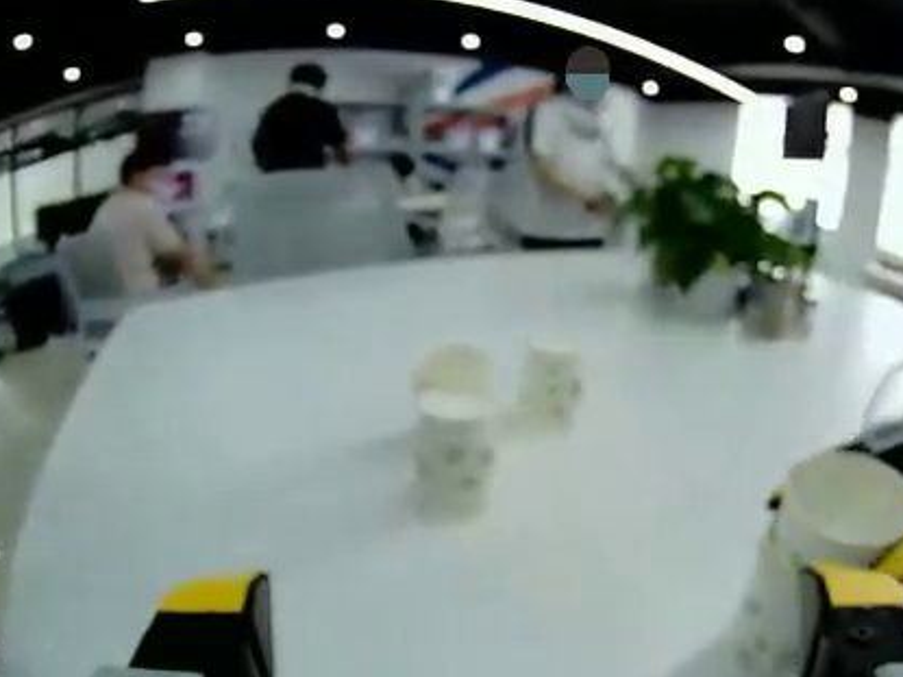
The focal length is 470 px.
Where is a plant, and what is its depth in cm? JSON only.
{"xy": [697, 225], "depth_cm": 72.8}
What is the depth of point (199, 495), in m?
0.313
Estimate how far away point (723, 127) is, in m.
5.120
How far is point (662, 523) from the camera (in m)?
0.338
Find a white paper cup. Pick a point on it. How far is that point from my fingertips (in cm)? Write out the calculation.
Where the fingertips would meet: at (512, 557), depth ≈ 12.4 cm
White paper cup: at (455, 451), depth ≈ 31.1 cm
Ahead = object depth - fingertip depth = 31.1 - 12.4 = 18.7 cm
Right of the fingertips ≈ -4.2 cm
Down from the fingertips ≈ -0.1 cm
Straight-line distance = √(ahead² + right² + down²) = √(18.7² + (-4.2)² + (-0.1)²) = 19.2 cm
